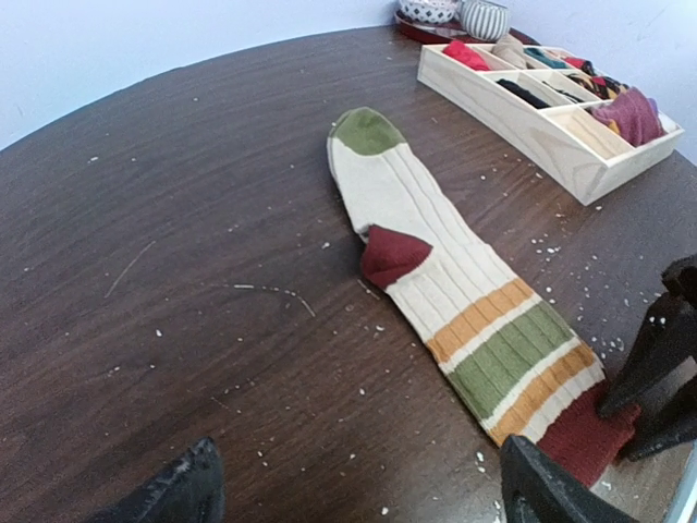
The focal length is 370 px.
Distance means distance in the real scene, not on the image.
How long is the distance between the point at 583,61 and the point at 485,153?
0.352 metres

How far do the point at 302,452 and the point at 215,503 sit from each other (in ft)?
0.269

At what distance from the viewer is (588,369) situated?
0.185 m

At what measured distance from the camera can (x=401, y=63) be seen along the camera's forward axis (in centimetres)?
46.5

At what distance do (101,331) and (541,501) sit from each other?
238mm

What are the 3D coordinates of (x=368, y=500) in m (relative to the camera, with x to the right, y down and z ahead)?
(0.005, 0.108, 0.150)

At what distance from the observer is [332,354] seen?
0.196 meters

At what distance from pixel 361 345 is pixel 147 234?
0.175 m

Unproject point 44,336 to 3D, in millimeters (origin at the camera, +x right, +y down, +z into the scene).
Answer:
(-210, 43, 180)

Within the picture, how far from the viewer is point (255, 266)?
9.00 inches

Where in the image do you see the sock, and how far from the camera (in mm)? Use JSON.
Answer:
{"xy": [436, 251], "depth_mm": 235}

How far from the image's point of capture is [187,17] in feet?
1.318

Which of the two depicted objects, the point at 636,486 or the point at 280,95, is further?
the point at 280,95

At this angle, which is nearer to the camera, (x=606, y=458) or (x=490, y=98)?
(x=606, y=458)

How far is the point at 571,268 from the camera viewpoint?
0.248 meters

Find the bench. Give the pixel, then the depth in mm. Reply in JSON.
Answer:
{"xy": [164, 274], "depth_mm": 220}

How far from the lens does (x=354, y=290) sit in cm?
22.3

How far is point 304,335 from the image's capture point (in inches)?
7.95

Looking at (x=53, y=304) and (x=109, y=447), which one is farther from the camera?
(x=53, y=304)
